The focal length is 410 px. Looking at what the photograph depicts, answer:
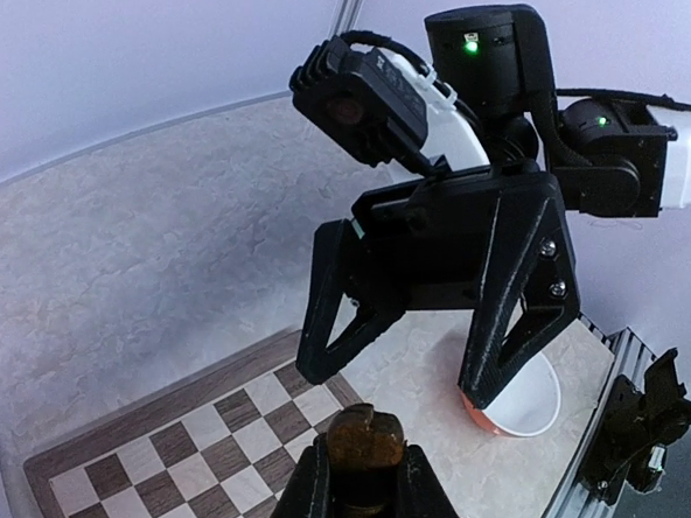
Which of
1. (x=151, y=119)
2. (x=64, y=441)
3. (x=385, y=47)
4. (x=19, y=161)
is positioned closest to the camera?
(x=385, y=47)

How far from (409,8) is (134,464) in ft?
2.40

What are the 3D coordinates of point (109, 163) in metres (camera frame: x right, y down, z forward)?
(-0.317, -0.127, 0.481)

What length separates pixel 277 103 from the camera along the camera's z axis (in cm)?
68.2

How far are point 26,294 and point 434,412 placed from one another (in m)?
0.44

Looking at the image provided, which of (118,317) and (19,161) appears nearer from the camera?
(118,317)

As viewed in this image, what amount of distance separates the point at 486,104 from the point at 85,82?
512 millimetres

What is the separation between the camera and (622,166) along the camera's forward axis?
0.18m

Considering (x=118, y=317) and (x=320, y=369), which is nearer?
(x=320, y=369)

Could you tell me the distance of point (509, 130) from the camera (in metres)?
0.21

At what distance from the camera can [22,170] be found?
1.470 ft

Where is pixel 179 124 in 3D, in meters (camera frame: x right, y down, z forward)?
(-0.254, -0.204, 0.572)

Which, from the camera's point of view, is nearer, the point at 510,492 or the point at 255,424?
the point at 255,424

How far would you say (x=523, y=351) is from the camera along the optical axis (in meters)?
0.14

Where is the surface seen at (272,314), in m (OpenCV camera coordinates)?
(-0.075, 0.057, 0.416)

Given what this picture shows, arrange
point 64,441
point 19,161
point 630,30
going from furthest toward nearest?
point 19,161
point 630,30
point 64,441

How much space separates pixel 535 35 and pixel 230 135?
1.639 feet

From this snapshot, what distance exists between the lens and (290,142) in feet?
2.03

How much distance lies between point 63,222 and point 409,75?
439 millimetres

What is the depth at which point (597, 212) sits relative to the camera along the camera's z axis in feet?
0.68

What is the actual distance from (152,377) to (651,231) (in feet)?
2.17

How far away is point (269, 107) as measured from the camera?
0.67 m

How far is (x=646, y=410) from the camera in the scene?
363mm
